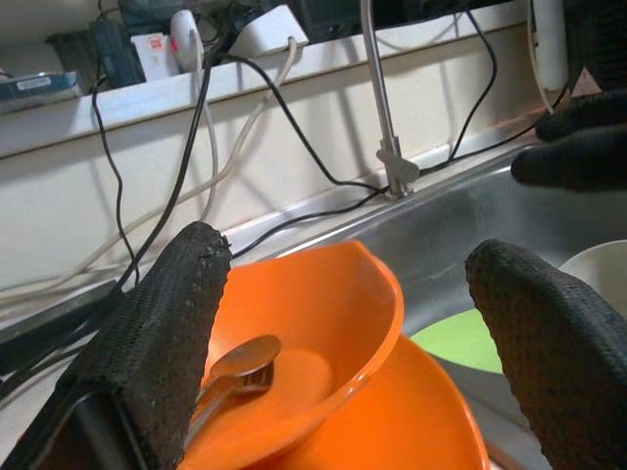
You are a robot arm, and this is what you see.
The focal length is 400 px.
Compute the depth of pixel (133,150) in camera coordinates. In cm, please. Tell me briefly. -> Close to 46.9 centimeters.
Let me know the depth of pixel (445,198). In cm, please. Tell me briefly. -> It's 56.6 centimeters away.
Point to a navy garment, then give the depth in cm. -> This photo doesn't show any navy garment.
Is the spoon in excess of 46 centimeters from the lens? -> No.
